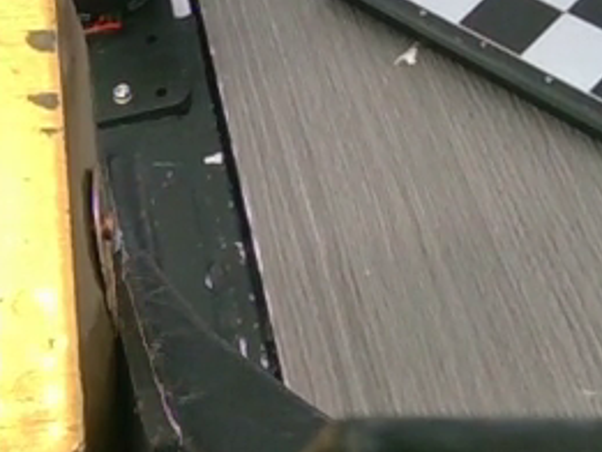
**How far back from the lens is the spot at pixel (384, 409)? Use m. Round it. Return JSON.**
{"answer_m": 0.44}

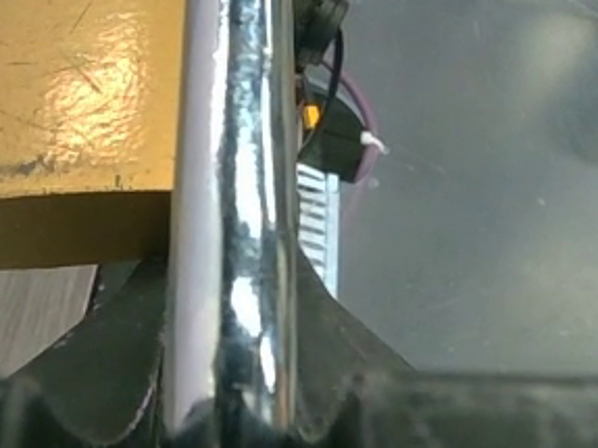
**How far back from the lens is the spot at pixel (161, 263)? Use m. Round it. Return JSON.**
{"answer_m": 0.12}

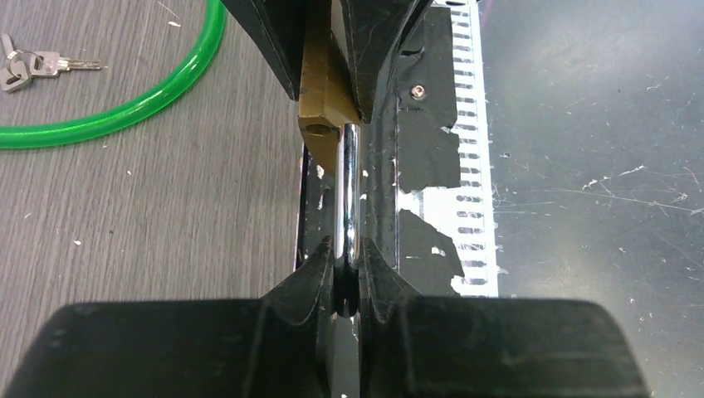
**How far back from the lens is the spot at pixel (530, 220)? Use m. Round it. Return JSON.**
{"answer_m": 0.25}

